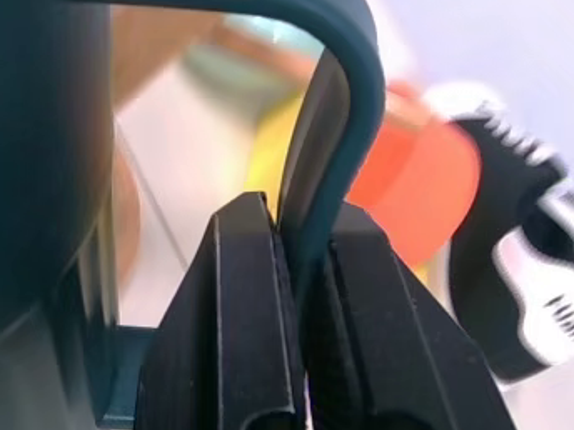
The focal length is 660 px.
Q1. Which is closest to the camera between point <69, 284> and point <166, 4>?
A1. point <166, 4>

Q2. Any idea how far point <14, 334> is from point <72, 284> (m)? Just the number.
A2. 0.010

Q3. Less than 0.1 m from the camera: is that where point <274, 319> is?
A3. Yes

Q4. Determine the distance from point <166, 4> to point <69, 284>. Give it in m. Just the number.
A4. 0.041

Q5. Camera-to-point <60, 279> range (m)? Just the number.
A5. 0.081

